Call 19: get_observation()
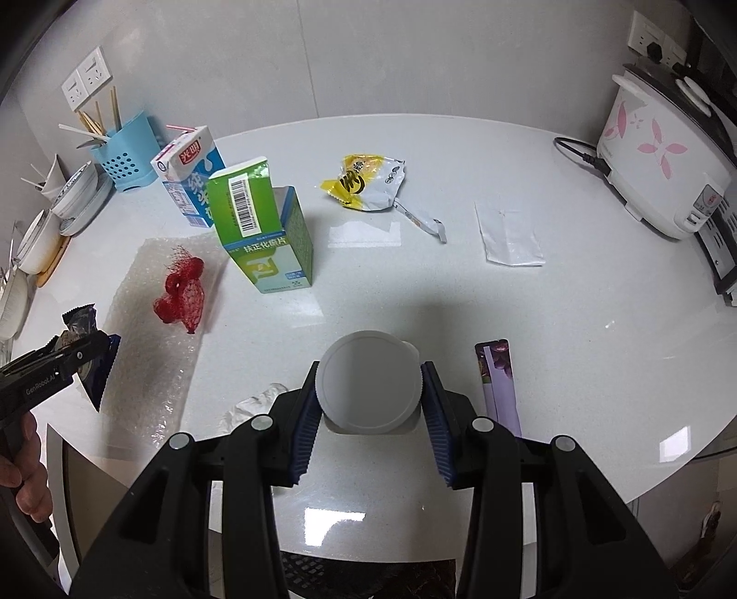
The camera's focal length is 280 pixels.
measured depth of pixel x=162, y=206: 32.3 centimeters
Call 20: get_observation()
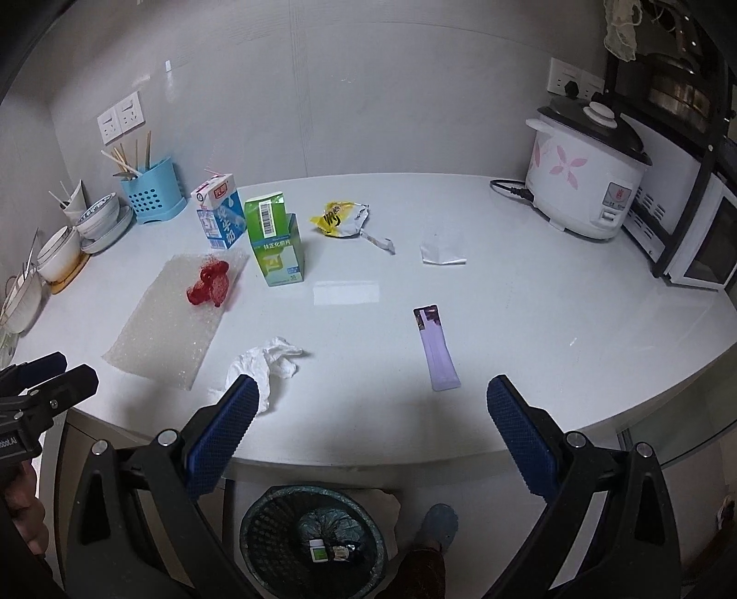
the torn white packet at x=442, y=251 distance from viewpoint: 38.3 centimeters
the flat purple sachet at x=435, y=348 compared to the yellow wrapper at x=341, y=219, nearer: the flat purple sachet
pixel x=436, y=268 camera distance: 36.0 centimeters
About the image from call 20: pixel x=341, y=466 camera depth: 20.7 centimeters
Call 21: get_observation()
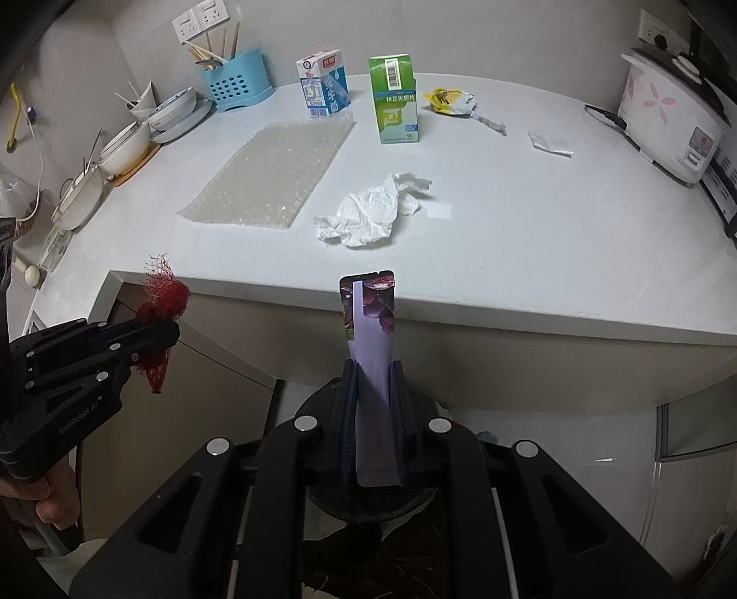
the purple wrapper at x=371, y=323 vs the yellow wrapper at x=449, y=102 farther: the yellow wrapper
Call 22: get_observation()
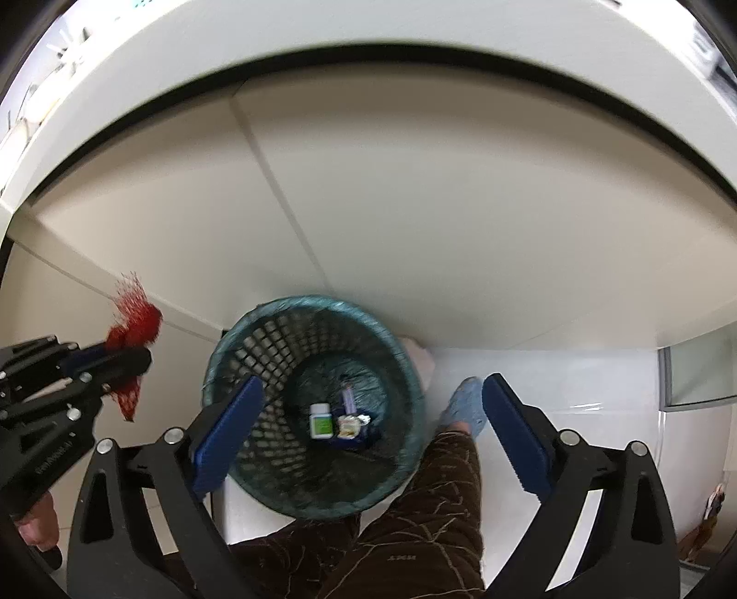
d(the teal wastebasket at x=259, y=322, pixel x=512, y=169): 32.8 centimeters
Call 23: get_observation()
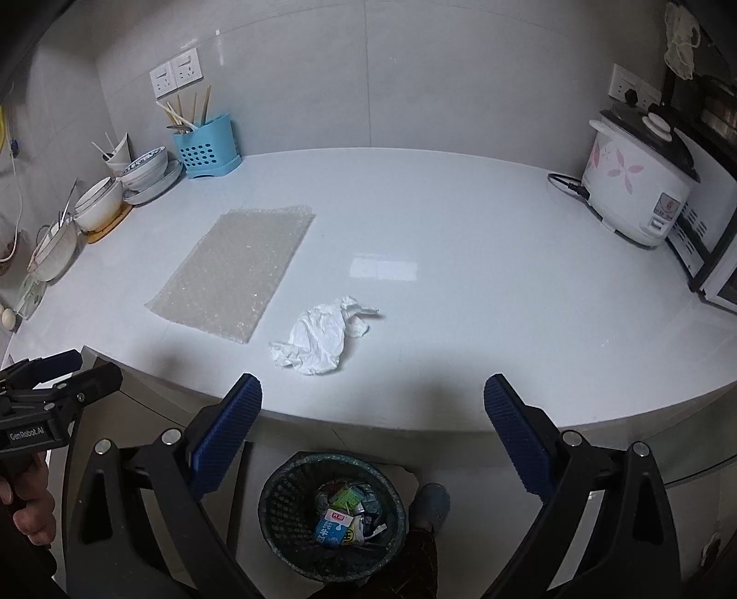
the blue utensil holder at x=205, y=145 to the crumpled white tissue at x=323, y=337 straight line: 53.4 centimeters
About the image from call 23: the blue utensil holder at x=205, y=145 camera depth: 46.8 centimeters
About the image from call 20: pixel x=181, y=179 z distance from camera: 51.8 centimeters
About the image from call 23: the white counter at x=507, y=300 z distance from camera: 29.4 centimeters
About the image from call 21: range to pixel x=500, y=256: 21.8 centimeters
